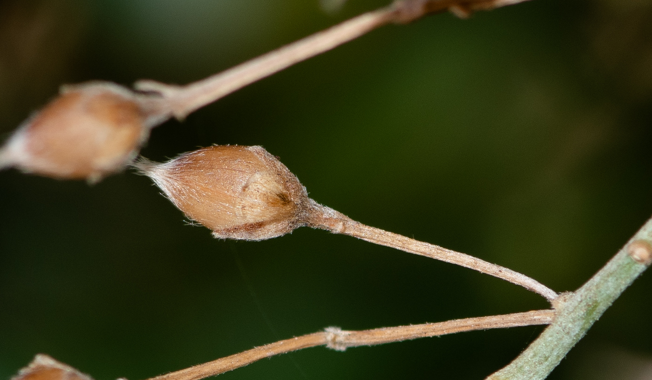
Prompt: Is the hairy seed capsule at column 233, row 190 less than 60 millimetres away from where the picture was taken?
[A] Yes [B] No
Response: A

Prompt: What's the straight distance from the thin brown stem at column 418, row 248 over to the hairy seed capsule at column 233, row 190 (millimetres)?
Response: 8 millimetres

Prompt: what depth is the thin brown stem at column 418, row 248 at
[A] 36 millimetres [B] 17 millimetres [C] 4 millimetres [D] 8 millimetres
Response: A

